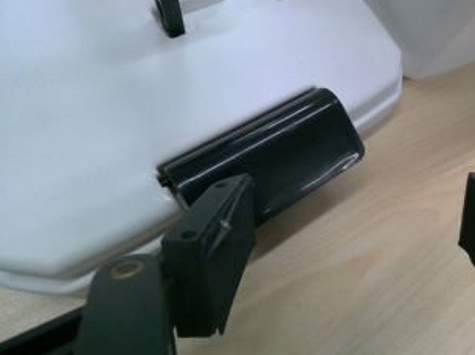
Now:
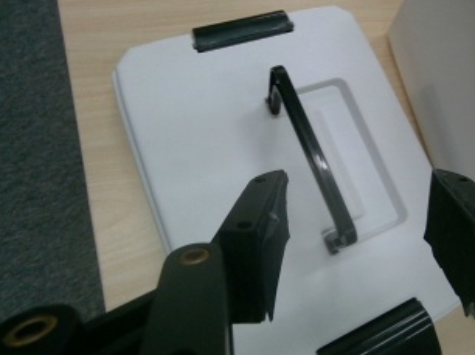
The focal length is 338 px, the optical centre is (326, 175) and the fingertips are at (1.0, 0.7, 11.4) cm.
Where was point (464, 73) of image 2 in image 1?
out of view
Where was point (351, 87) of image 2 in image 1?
out of view
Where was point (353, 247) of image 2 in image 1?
[208, 22]
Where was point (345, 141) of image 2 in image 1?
out of view
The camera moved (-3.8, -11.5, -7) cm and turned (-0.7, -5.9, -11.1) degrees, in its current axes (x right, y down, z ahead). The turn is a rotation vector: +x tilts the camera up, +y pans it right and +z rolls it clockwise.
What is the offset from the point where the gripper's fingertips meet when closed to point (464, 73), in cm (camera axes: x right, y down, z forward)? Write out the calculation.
Match in image 1: out of view, so can't triangulate
Depth ≈ 20.6 cm
Right of the camera = (x - centre x) · depth / focal length = (464 - 326) · 20.6 / 338 = 8.4 cm
Down from the camera = (y - centre y) · depth / focal length = (73 - 175) · 20.6 / 338 = -6.2 cm
Offset = (right, down, depth) - fingertips = (8.4, -6.2, 20.6) - (1.0, 0.7, 11.4) = (7.4, -6.9, 9.2) cm
Between the fingers? no
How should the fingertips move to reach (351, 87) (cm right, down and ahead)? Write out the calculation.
Match in image 1: out of view, so can't triangulate
Depth ≈ 24.4 cm
Right of the camera = (x - centre x) · depth / focal length = (351 - 326) · 24.4 / 338 = 1.8 cm
Down from the camera = (y - centre y) · depth / focal length = (87 - 175) · 24.4 / 338 = -6.4 cm
Offset = (right, down, depth) - fingertips = (1.8, -6.4, 24.4) - (1.0, 0.7, 11.4) = (0.8, -7.1, 13.0) cm
Between the fingers? no
